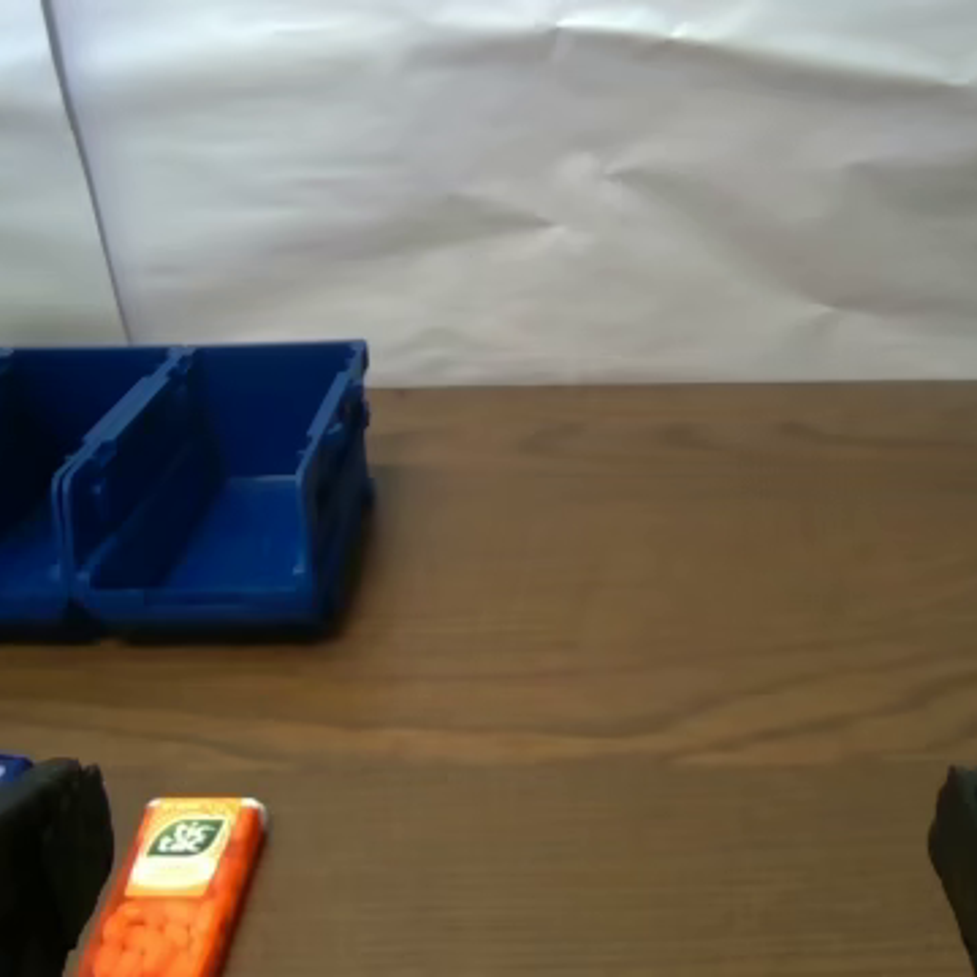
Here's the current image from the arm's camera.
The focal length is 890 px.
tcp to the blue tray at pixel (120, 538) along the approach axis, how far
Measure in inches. around 10 in
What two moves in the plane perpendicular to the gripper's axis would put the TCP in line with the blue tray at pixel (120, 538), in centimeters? left: 18 cm, down: 12 cm
